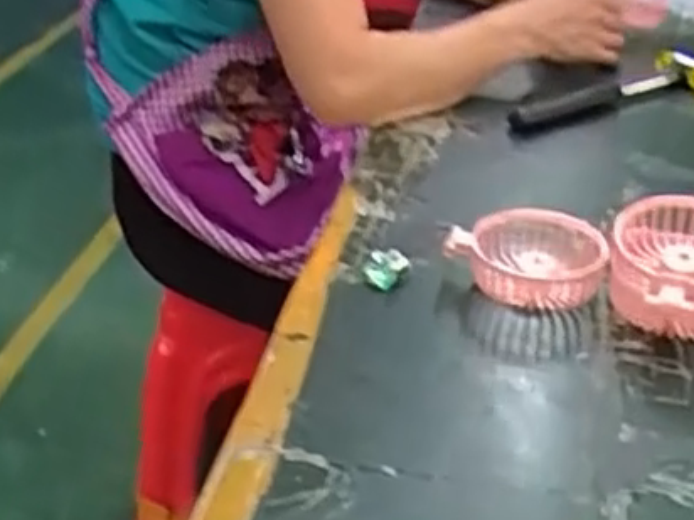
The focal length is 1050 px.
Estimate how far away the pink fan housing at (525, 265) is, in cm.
72.3
